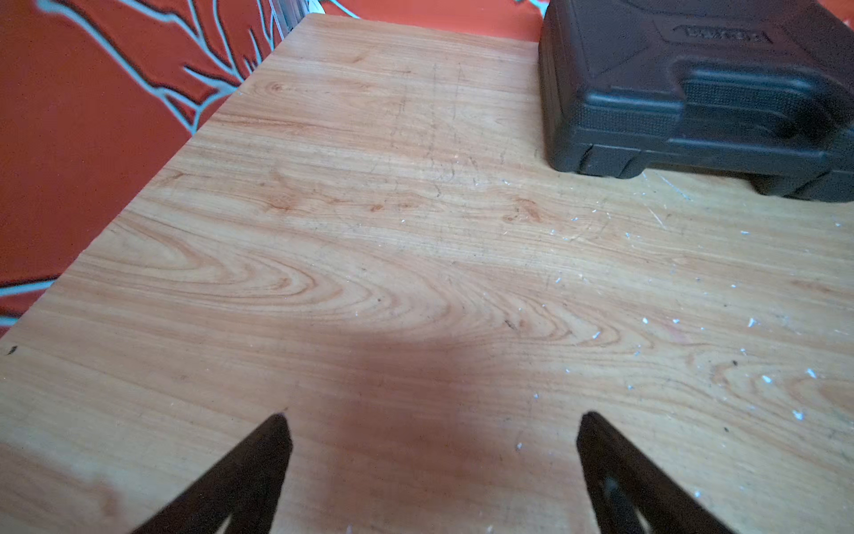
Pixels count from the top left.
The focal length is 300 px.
- shift to point the fingers at the black tool case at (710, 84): Right by 19 centimetres, then up by 10 centimetres.
- tool tip to the black tool case along axis: 17 centimetres.
